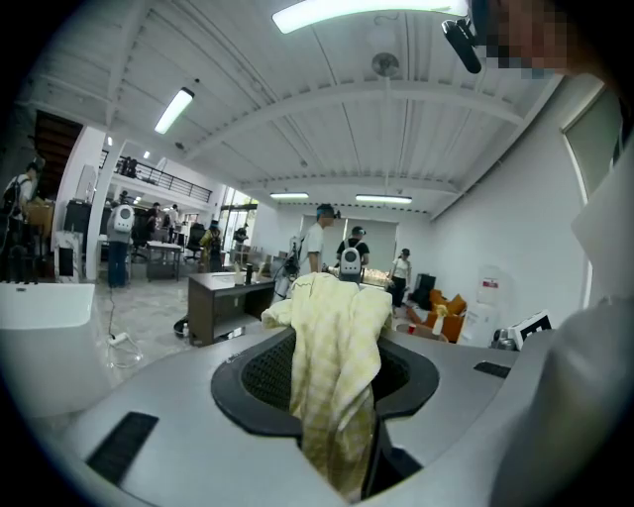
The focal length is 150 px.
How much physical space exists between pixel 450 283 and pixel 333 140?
11.387 ft

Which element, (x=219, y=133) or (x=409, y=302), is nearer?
(x=219, y=133)

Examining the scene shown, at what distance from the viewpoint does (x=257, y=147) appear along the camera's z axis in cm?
223.7

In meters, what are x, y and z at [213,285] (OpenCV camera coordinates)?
(-0.836, 0.254, 1.011)

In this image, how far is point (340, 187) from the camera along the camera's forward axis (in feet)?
11.52

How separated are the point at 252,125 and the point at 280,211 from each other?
3.55 meters

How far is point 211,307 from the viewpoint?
36.89 inches

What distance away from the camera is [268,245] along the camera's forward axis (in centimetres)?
505.9

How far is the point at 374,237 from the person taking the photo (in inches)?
173.54

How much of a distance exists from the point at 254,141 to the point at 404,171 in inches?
106.49

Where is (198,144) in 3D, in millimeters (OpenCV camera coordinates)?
(-2289, -2055, 1965)

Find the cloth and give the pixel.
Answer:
(337, 338)

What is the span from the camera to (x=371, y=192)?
11.331 ft

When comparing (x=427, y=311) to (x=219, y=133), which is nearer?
(x=219, y=133)

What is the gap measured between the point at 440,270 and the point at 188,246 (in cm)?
645.4

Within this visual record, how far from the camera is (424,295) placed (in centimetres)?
288.5

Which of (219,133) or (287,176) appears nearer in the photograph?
(219,133)

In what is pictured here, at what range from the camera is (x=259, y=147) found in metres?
2.24
